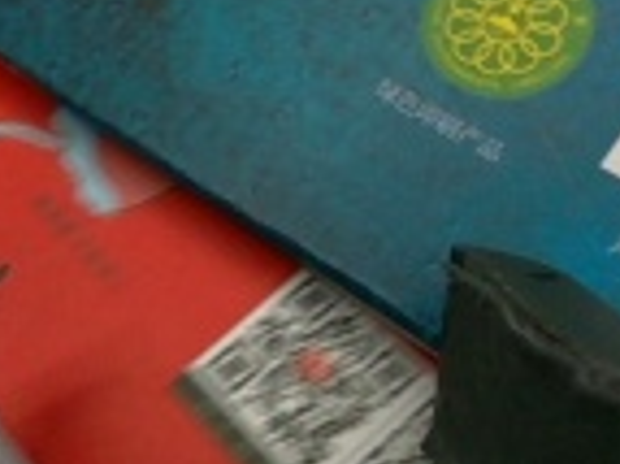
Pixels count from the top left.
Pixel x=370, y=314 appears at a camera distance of 10.8 centimetres.
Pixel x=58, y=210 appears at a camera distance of 12.0 centimetres.
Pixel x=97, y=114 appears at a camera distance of 11.7 centimetres.
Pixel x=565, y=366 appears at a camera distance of 7.7 centimetres.
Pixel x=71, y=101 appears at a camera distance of 12.0 centimetres.
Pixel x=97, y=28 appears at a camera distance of 12.1 centimetres.
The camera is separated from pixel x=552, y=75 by 10.6 centimetres.
